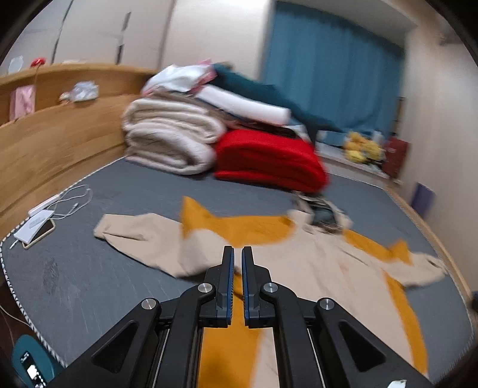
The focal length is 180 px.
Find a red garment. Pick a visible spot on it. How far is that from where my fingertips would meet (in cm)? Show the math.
Where the fingertips would meet: pixel (238, 250), depth: about 13.1 cm
Red garment: pixel (256, 156), depth: about 81.3 cm
Forward = object depth - fingertip depth = 81.3 - 13.1 = 68.2 cm
Right of the fingertips: about 8.1 cm
Down from the fingertips: about -24.2 cm
Straight-line distance = sqrt(forward^2 + right^2 + down^2) = sqrt(68.2^2 + 8.1^2 + (-24.2)^2) = 72.8 cm
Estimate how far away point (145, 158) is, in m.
0.91
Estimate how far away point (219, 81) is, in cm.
85.8
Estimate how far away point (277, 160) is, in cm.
80.5
